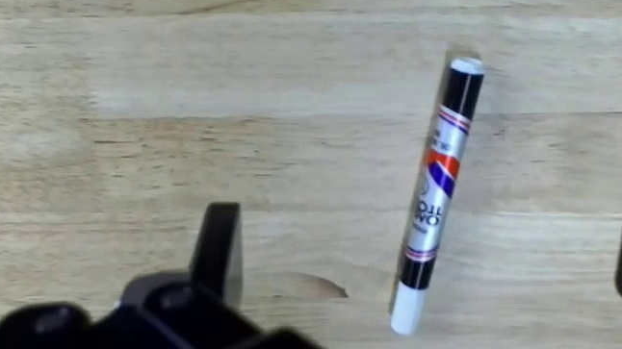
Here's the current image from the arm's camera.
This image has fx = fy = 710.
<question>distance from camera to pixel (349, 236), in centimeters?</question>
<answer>36.6</answer>
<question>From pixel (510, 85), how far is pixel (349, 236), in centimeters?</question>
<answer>11.0</answer>
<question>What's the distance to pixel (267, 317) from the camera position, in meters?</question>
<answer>0.389</answer>
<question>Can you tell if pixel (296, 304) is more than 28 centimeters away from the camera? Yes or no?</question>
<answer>yes</answer>
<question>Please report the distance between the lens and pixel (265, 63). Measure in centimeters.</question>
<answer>33.4</answer>
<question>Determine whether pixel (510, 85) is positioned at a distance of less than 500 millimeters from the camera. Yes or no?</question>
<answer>yes</answer>
